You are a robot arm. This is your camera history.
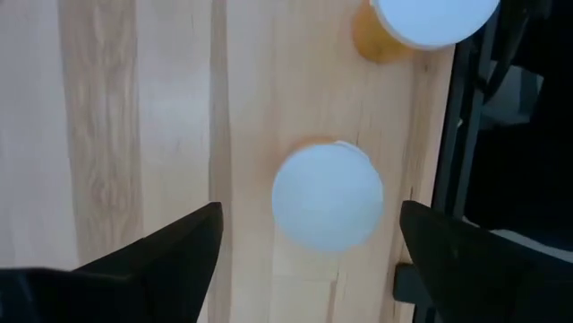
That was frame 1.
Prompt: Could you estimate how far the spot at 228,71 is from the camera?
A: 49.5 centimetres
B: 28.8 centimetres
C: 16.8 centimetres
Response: C: 16.8 centimetres

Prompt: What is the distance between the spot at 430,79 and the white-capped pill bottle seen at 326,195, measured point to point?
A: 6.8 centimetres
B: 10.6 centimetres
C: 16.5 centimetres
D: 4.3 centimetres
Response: B: 10.6 centimetres

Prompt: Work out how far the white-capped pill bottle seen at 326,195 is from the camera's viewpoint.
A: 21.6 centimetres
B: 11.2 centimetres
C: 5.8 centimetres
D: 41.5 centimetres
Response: B: 11.2 centimetres

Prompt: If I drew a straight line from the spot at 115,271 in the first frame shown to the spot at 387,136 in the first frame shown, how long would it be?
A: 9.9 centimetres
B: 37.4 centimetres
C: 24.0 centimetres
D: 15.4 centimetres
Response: D: 15.4 centimetres

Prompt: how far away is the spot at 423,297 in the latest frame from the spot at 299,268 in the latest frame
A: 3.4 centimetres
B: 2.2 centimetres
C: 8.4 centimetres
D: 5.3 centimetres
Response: C: 8.4 centimetres

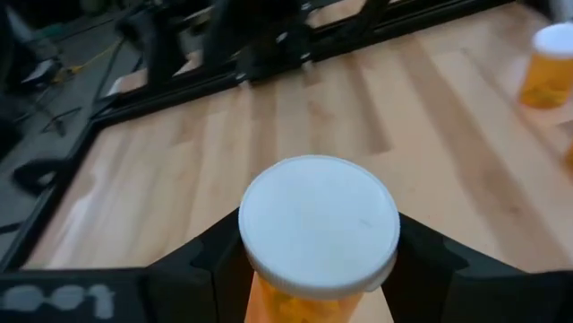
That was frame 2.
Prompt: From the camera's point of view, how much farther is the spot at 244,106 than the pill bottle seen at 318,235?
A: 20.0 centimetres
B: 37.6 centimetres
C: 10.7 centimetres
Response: B: 37.6 centimetres

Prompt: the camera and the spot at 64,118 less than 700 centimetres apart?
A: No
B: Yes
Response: B: Yes

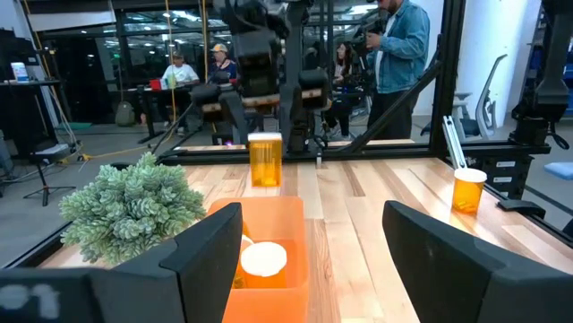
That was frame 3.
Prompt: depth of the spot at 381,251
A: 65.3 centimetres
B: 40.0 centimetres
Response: B: 40.0 centimetres

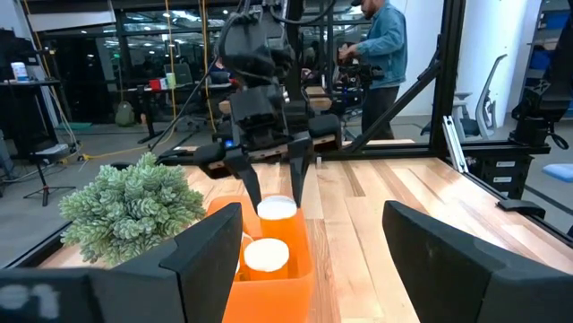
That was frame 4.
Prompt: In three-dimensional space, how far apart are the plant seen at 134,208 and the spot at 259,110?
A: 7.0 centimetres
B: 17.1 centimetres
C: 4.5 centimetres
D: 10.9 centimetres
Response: B: 17.1 centimetres

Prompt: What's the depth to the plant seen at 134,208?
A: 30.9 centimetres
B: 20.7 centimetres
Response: A: 30.9 centimetres

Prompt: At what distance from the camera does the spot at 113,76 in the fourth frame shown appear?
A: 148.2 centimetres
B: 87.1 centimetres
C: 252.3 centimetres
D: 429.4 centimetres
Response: D: 429.4 centimetres

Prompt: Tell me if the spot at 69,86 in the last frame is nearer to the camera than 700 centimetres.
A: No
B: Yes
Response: B: Yes

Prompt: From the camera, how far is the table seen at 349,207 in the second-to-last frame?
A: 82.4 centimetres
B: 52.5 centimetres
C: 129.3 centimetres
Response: B: 52.5 centimetres

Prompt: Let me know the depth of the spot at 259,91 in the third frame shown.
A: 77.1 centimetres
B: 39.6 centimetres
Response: B: 39.6 centimetres

